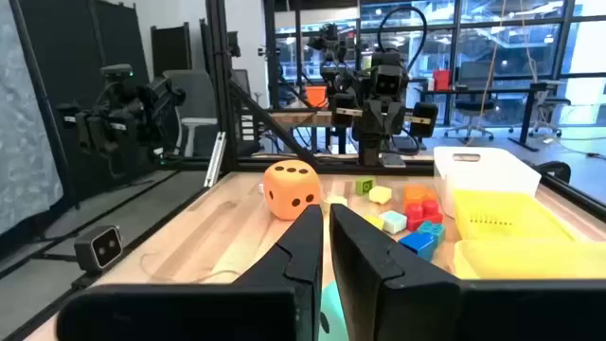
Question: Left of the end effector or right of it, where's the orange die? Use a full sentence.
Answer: Compared with the jaws, the orange die is off to the left.

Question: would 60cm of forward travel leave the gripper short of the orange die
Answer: No.

